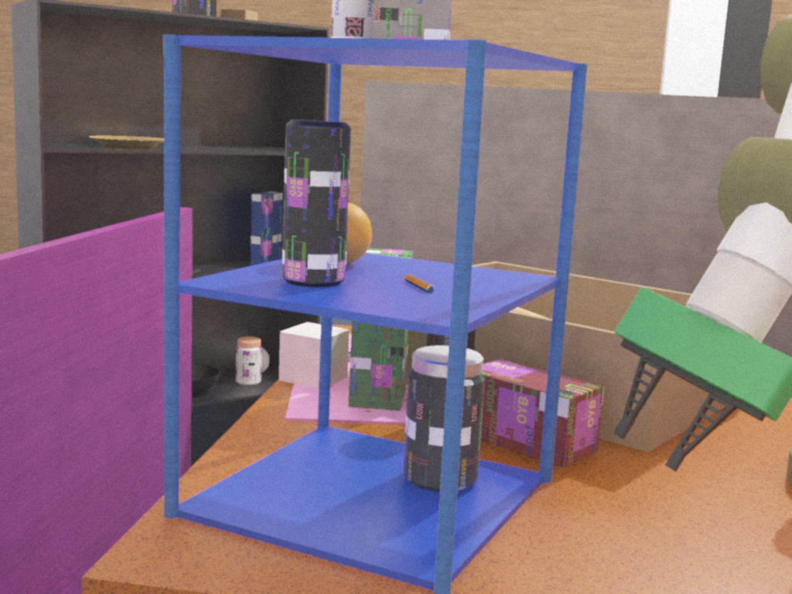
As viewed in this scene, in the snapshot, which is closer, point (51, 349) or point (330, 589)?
point (330, 589)

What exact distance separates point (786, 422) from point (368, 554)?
0.635 m

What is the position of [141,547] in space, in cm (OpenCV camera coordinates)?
(-20.1, 19.7, 74.3)

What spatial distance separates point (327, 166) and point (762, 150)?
0.340m

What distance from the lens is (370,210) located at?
174.1 cm

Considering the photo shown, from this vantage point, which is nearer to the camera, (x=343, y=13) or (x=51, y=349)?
(x=343, y=13)

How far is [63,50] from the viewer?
79.06 inches

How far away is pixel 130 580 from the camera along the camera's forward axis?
2.272ft

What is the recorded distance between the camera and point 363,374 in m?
1.092

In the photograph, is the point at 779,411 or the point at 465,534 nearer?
the point at 779,411

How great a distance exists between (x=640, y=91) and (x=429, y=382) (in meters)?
3.650

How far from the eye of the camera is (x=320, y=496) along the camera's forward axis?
2.754 ft

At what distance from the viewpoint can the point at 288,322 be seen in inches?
93.77

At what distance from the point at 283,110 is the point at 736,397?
1.782 metres

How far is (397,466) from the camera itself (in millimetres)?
917

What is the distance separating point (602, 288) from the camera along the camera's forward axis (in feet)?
4.380

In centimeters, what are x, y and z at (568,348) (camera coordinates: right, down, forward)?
(19.1, 5.7, 104.8)

